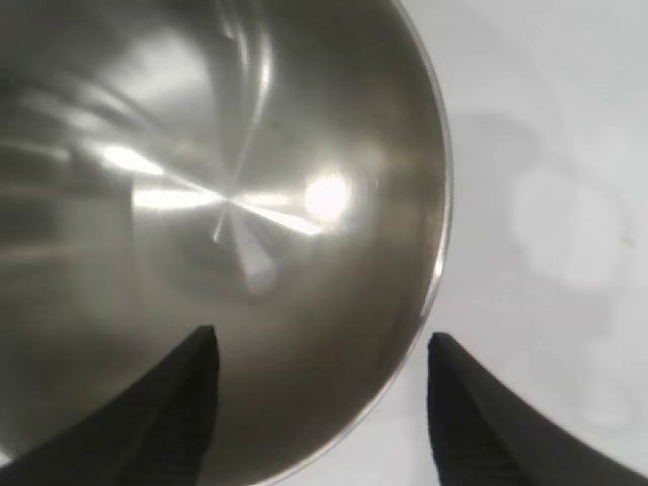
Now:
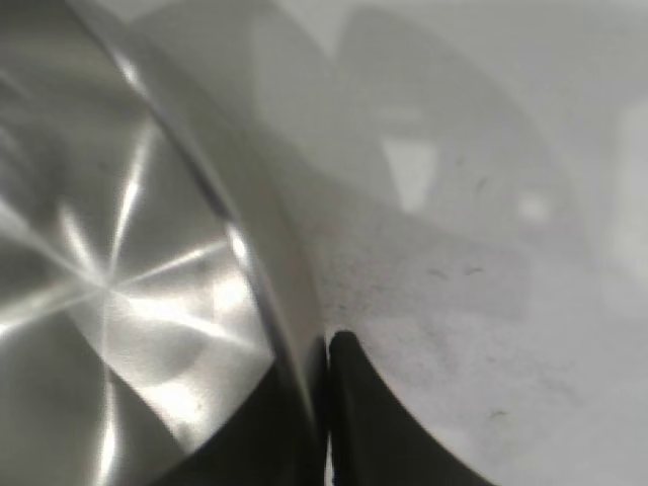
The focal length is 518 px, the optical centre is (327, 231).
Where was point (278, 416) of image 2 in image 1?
on the gripper
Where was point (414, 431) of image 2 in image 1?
on the gripper
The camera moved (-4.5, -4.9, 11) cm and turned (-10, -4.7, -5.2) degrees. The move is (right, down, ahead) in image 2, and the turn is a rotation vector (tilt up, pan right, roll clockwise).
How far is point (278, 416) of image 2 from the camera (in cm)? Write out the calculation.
Match in image 1: it moves with the camera, so can't triangulate
Depth by eye ≈ 8.2 cm
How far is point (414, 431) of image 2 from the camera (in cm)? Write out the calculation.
Match in image 1: it moves with the camera, so can't triangulate
Depth by eye ≈ 8.0 cm
